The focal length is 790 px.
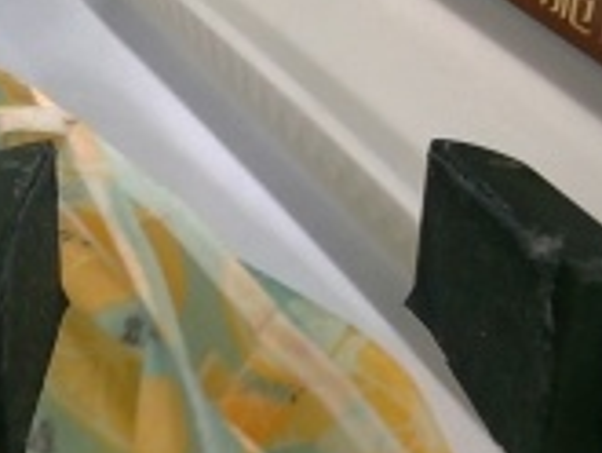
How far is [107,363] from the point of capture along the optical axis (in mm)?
138

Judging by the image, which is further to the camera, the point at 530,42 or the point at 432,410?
the point at 530,42

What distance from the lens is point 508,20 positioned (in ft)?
0.781

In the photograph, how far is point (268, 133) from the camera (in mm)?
225

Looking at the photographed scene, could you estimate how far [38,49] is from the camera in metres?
0.261

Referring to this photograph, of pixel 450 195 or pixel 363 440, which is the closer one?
pixel 450 195

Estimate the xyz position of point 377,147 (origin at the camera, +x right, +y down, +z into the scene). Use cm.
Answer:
(2.0, -2.2, 22.2)

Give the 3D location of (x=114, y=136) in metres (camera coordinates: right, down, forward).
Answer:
(-0.057, -0.027, 0.237)

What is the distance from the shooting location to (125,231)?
0.183 m

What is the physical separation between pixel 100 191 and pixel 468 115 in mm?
103

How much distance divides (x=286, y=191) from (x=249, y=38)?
0.059 m

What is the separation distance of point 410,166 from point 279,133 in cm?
3.6

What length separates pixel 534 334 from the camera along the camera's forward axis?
0.082 meters

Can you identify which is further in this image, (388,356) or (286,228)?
(286,228)

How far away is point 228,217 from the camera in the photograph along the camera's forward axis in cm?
21.8

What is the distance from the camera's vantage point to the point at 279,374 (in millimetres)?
159

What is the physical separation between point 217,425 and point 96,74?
0.488 feet

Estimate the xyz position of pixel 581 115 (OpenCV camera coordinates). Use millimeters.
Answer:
(73, -30, 219)

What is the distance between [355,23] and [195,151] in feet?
0.211

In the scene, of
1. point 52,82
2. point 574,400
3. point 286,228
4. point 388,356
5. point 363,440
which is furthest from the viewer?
point 52,82

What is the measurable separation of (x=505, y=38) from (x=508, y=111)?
26 mm

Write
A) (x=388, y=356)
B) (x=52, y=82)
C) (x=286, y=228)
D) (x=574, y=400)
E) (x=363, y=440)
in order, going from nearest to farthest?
1. (x=574, y=400)
2. (x=363, y=440)
3. (x=388, y=356)
4. (x=286, y=228)
5. (x=52, y=82)

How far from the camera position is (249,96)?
21.4 centimetres
